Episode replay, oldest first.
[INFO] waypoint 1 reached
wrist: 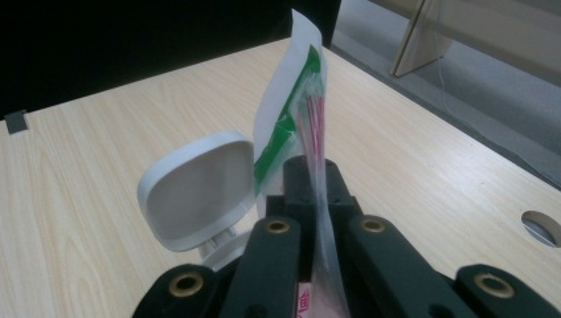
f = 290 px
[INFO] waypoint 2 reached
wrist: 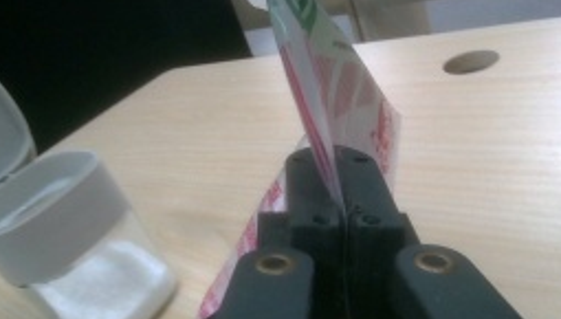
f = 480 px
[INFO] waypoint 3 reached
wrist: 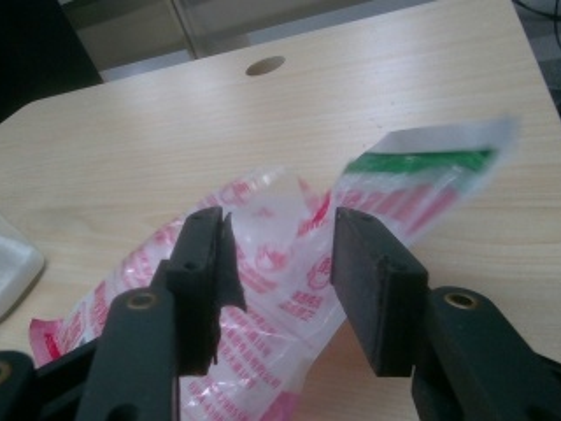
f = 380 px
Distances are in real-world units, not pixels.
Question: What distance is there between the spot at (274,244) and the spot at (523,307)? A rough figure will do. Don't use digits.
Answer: one hundred nine millimetres

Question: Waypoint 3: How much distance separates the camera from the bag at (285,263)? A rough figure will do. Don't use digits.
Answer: one hundred sixty-two millimetres

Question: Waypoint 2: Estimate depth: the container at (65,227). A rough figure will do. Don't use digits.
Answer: two hundred forty-nine millimetres

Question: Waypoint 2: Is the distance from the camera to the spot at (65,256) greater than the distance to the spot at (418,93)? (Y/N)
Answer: N

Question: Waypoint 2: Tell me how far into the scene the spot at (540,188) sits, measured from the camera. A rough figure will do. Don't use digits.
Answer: two hundred seventy-six millimetres

